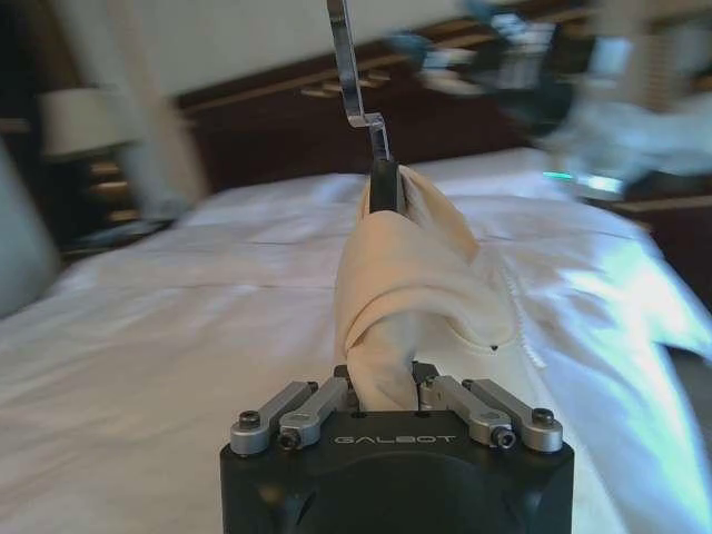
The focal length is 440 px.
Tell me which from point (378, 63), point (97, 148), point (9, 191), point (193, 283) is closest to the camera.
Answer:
point (193, 283)

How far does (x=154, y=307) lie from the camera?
119.4cm

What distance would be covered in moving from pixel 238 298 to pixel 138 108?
1.899 m

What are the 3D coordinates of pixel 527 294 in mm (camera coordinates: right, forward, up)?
(320, 825, -41)

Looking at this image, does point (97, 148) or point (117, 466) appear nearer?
point (117, 466)

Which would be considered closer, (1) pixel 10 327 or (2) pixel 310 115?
(1) pixel 10 327

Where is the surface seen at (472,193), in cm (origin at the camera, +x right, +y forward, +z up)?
(37.7, 144.8, 26.4)

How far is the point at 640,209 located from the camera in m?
1.257

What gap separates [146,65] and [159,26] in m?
0.226

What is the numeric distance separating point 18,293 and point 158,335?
9.595 feet

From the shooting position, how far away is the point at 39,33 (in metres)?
2.452

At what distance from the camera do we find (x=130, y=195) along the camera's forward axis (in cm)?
252.2

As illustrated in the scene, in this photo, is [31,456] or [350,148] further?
[350,148]

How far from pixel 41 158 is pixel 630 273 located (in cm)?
376.1

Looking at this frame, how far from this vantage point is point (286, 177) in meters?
2.235

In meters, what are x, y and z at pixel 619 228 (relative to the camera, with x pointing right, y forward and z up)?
(0.568, 0.950, 0.096)

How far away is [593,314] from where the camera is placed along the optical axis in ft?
2.418

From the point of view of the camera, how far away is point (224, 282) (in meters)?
1.228

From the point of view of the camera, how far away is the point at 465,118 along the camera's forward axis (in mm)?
1810

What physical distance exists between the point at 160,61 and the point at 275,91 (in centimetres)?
71.1

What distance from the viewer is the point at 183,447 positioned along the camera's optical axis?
2.158 ft

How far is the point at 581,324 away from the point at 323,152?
1624 millimetres

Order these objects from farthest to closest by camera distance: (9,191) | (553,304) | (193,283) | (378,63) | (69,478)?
1. (9,191)
2. (378,63)
3. (193,283)
4. (553,304)
5. (69,478)
